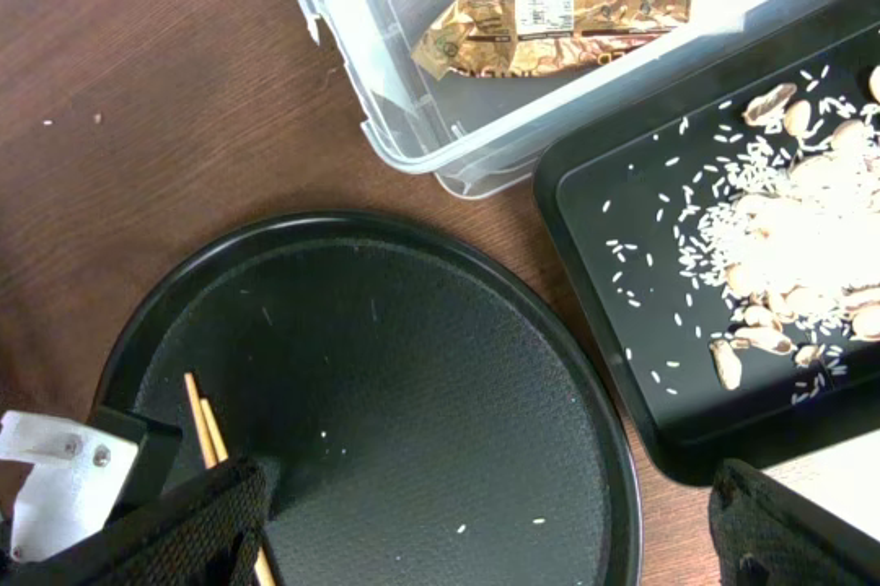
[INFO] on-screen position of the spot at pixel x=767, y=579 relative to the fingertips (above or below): Below
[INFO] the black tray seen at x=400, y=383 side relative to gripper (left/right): Left
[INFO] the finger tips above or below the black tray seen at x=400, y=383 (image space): Below
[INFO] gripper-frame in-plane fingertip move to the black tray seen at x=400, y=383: Left by 5.3 cm and down by 11.4 cm
